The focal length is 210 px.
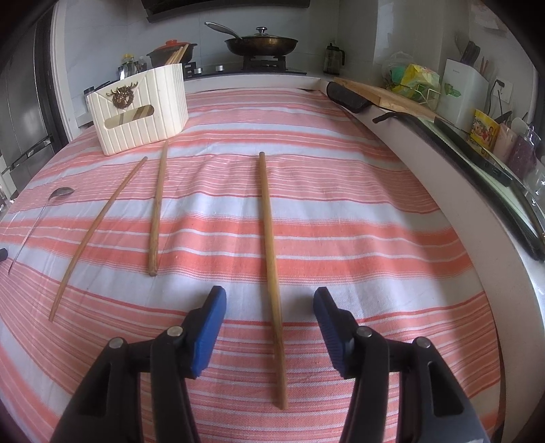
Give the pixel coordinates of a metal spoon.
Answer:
[37,218]

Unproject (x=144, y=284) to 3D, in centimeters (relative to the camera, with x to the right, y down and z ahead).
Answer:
(-8.7, 3.4, 12.5)

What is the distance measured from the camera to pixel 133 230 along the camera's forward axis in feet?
0.52

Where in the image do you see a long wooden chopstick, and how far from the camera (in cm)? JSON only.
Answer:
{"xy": [267, 239], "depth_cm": 15.2}

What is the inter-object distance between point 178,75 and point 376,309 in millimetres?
417

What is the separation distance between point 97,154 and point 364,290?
46.5cm

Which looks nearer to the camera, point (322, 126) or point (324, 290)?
point (324, 290)

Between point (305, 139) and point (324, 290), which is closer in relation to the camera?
point (324, 290)

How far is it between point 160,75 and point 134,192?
18.6cm

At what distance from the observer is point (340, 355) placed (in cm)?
6.8

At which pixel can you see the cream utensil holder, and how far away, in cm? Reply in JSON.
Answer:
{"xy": [143, 116], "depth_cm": 24.5}

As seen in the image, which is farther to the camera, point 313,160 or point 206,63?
point 206,63

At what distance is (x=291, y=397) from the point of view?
8.3cm

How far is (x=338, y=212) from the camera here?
6.79 inches

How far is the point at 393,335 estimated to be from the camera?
10.0 cm

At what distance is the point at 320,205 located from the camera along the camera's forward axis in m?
0.18

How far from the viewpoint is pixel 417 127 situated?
0.614 feet

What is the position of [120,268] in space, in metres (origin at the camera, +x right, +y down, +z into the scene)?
(-0.115, 0.025, 0.131)

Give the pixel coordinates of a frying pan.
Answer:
(261, 43)

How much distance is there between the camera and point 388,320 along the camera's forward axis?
107mm

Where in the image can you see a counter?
(454, 196)

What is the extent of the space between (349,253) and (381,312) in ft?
0.16
